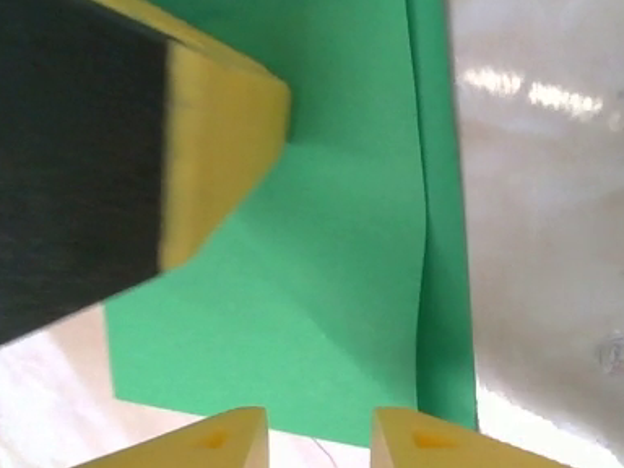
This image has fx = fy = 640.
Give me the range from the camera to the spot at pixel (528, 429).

Maybe 113 millimeters.

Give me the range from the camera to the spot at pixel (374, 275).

Maybe 123 millimeters.

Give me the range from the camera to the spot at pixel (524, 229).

Maybe 108 millimeters.

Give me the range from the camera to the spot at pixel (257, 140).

Maybe 108 millimeters.

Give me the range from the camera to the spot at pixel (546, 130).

Maybe 103 millimeters.

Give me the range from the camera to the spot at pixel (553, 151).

Maybe 103 millimeters.

